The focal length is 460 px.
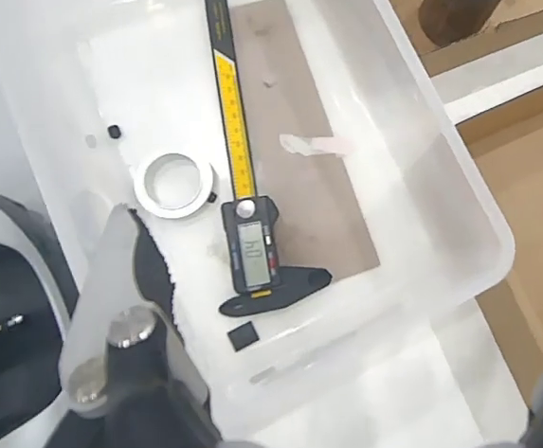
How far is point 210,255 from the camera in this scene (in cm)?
31.9

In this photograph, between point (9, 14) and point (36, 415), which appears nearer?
point (9, 14)

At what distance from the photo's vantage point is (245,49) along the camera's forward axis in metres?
0.33

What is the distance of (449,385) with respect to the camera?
0.30m

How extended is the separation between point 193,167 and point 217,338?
0.376 feet

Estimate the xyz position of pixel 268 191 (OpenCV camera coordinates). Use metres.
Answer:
(-0.001, -0.022, 0.321)

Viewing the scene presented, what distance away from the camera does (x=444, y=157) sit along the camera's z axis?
0.23 m

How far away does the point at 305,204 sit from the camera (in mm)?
318

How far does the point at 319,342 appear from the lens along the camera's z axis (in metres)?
0.31

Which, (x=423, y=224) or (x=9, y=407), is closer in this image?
(x=423, y=224)

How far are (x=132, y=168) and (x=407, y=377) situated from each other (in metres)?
0.23

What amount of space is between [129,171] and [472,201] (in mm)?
225

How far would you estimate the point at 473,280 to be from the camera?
215mm

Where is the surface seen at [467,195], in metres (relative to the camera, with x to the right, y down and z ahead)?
(0.103, -0.014, 0.227)

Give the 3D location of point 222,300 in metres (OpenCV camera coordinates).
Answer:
(-0.030, 0.050, 0.316)

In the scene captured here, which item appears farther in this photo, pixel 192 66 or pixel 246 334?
pixel 192 66

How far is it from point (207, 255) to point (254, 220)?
4.1 cm

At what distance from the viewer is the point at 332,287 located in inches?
12.30

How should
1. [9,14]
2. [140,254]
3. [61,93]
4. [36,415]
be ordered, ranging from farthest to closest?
1. [36,415]
2. [61,93]
3. [9,14]
4. [140,254]

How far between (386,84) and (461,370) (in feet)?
0.66

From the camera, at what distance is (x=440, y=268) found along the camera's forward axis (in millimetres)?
304

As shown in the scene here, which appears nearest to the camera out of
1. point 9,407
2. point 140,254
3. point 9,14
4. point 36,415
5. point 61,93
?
point 140,254

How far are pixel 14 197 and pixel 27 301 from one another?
1.159ft
